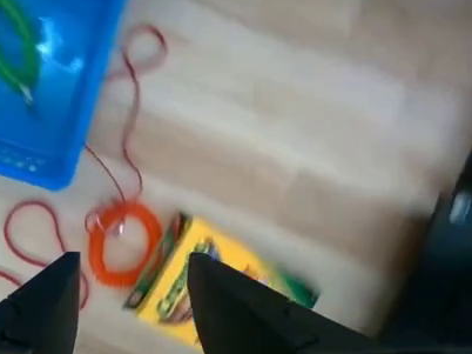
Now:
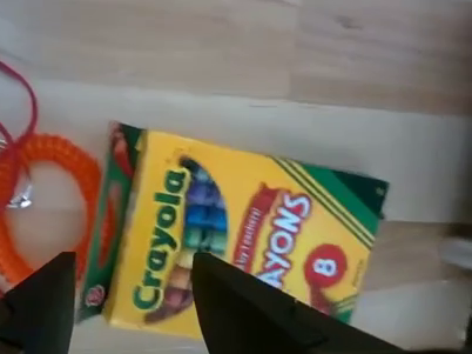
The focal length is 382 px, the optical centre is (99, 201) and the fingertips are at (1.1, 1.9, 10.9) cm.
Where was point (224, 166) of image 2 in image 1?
[229, 249]
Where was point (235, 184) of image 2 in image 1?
[233, 259]
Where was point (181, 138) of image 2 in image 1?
[210, 227]
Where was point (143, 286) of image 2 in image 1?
[164, 301]
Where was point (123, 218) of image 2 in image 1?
[164, 261]
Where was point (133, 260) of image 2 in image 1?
[163, 284]
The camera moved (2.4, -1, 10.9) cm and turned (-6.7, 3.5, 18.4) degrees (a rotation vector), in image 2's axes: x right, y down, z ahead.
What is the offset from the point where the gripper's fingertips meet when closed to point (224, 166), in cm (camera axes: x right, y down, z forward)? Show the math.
Match in image 1: (229, 249)
Lens distortion: small
Without the rotation = (229, 249) rotated by (6.7, -3.5, -18.4) degrees = (205, 166)
Shift in x = 205 - 224 = -19 px
Pixels from centre = 205 - 99 = 106 px
Depth = (focal length × move right - pixels from centre × move ahead) / shift = (382 × 2.4 - 106 × 10.9) / (-19) = (916.8 - 1155.4) / (-19) = -238.6 / (-19) = 12.6 cm
Right of the camera = (x - centre x) × depth / focal length = (224 - 99) × 12.6 / 382 = 4.1 cm
Down from the camera = (y - centre y) × depth / focal length = (166 - 201) × 12.6 / 382 = -1.2 cm
Offset = (right, down, depth) - fingertips = (4.1, -1.2, 12.6) - (1.1, 1.9, 10.9) = (3.0, -3.1, 1.7) cm
Between the fingers? no
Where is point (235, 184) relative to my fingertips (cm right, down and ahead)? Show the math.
Match in image 1: (233, 259)
Lens distortion: small
Without the rotation = (233, 259) rotated by (6.7, -3.5, -18.4) degrees = (211, 174)
Shift in x = 211 - 235 = -24 px
Pixels from centre = 211 - 99 = 112 px
Depth = (focal length × move right - pixels from centre × move ahead) / shift = (382 × 2.4 - 112 × 10.9) / (-24) = (916.8 - 1220.8) / (-24) = -304 / (-24) = 12.7 cm
Right of the camera = (x - centre x) × depth / focal length = (235 - 99) × 12.7 / 382 = 4.5 cm
Down from the camera = (y - centre y) × depth / focal length = (184 - 201) × 12.7 / 382 = -0.6 cm
Offset = (right, down, depth) - fingertips = (4.5, -0.6, 12.7) - (1.1, 1.9, 10.9) = (3.4, -2.5, 1.8) cm
Between the fingers? no
